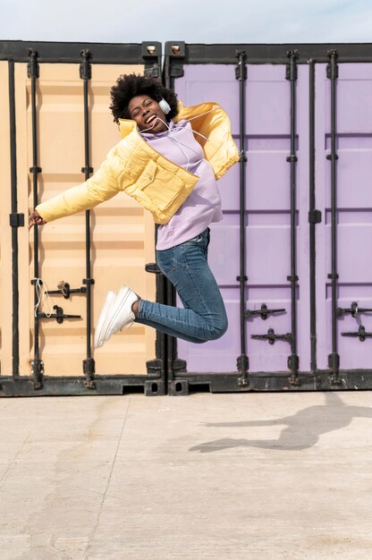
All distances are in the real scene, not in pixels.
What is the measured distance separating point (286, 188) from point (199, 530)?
4210 millimetres

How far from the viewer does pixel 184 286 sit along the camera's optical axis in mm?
4441

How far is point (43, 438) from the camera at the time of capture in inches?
223

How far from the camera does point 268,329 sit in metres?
7.31

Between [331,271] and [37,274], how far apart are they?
2.75 meters

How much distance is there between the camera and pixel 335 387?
24.1ft

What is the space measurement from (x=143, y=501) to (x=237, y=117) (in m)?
4.10

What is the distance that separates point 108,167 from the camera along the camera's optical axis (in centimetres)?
418

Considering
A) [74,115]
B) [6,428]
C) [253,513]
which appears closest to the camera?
[253,513]

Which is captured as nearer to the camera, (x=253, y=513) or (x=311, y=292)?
(x=253, y=513)

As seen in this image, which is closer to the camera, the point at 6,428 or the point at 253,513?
the point at 253,513

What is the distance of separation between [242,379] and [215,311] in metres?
2.96

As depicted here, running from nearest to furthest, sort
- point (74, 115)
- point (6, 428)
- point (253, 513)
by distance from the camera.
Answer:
point (253, 513), point (6, 428), point (74, 115)

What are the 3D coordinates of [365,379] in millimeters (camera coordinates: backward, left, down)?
(-7375, -1698, 944)

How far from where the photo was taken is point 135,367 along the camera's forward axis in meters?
7.30

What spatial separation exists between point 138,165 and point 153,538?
1872 mm

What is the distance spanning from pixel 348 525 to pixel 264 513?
0.43 metres

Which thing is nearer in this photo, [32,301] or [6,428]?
[6,428]

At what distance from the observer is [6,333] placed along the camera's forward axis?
7246mm

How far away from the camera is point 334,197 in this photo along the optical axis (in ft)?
23.9

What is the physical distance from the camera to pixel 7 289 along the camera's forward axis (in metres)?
7.21

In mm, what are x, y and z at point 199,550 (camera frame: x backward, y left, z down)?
(-3455, -62, 1200)

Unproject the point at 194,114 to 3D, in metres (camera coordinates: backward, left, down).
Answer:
(-4.50, -0.05, -0.95)
